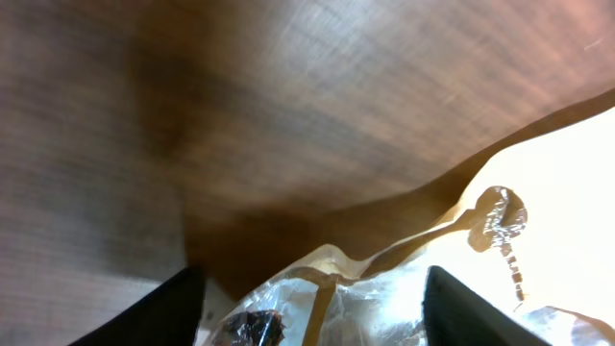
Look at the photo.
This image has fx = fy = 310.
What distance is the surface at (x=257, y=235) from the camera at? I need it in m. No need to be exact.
About 0.10 m.
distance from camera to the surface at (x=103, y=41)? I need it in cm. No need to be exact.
About 7 cm.
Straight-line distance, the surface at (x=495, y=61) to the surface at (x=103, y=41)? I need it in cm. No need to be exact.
About 10 cm.
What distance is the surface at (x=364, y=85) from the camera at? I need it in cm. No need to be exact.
About 8 cm.
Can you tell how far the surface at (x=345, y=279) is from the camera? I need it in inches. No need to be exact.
About 4 in.
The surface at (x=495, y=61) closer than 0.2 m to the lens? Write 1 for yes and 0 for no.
1
